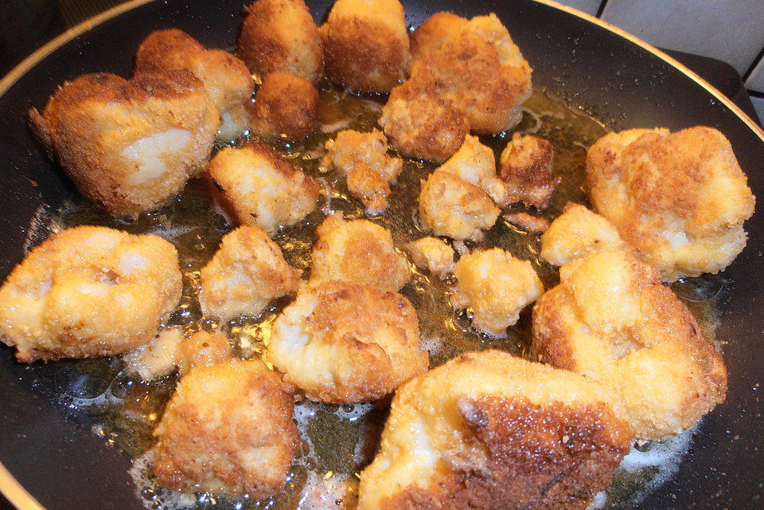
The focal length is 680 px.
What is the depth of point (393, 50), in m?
0.27
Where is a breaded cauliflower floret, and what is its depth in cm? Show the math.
Pixel: (630, 341)
Endpoints: (560, 279), (710, 409)
Apparent size = √((710 − 560)² + (409 − 279)²) = 198 px
Physical size ≈ 5.8 cm
Depth = focal length × physical size / apparent size = 680 × 5.8 / 198 = 19.9 cm
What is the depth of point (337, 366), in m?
0.19
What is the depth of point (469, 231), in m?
0.23
